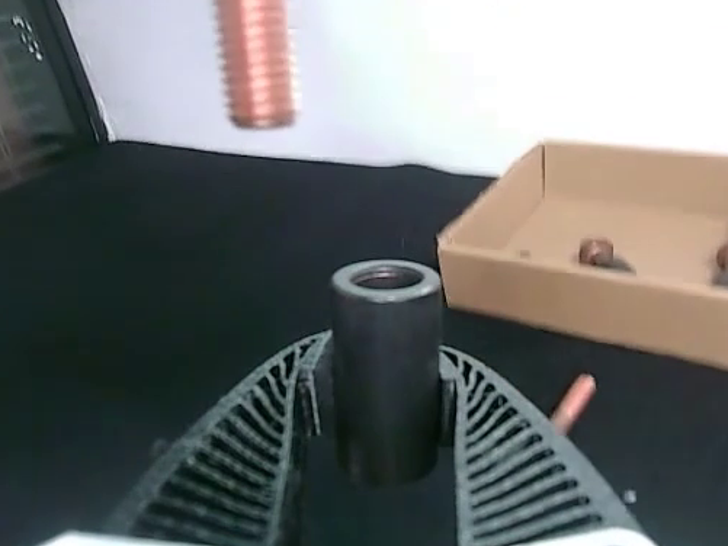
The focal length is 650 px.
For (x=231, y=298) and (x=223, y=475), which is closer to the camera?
(x=223, y=475)

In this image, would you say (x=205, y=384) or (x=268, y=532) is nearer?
(x=268, y=532)

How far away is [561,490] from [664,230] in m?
0.343

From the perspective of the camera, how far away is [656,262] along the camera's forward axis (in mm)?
361

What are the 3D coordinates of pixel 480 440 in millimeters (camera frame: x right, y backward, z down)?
(18, -99, 26)

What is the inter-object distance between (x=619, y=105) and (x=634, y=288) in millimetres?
187

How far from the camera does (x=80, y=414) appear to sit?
0.362 metres

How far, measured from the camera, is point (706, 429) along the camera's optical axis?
27.5cm

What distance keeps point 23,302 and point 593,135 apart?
1.362 feet

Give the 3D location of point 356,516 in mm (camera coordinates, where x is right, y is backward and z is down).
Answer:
(-3, -272, 100)

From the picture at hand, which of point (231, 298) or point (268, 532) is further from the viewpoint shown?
point (231, 298)

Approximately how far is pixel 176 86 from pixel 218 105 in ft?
0.169

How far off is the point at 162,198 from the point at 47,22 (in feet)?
0.757

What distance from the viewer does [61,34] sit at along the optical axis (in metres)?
0.681

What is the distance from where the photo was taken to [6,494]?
321 millimetres

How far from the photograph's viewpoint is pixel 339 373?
0.374 ft

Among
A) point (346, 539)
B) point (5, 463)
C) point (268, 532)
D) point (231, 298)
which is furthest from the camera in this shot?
point (231, 298)

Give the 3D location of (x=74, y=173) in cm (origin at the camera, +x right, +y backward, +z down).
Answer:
(-30.0, -71.2, -10.4)

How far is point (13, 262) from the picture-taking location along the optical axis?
21.30 inches

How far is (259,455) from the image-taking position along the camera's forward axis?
0.319ft

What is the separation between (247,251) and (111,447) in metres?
0.188

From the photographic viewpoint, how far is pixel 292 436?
10.2 cm

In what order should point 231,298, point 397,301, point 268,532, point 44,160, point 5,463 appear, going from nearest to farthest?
point 268,532 → point 397,301 → point 5,463 → point 231,298 → point 44,160
